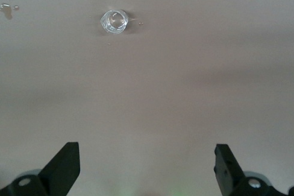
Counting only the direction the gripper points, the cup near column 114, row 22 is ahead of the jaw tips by 381 mm.
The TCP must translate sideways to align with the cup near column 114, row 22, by 100 mm to the left.
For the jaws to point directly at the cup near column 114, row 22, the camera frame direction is up.
